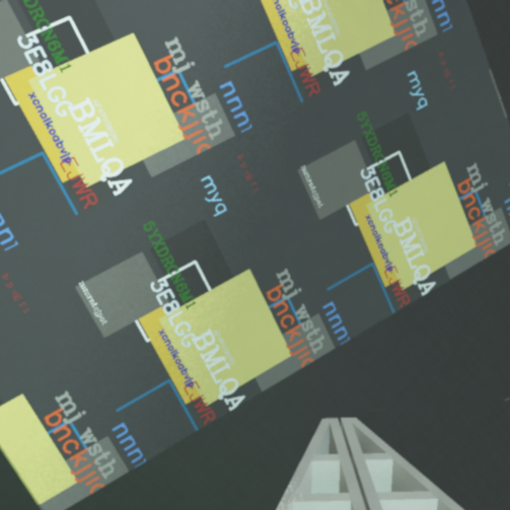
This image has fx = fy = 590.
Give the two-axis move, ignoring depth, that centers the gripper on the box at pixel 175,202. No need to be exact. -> Shift it 2 in to the left and 2 in up.
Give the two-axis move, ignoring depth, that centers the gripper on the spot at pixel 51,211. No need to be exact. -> Shift it 3 in to the left and 2 in up.
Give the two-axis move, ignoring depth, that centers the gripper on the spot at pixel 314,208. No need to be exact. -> Shift it 0 in to the left and 2 in up.
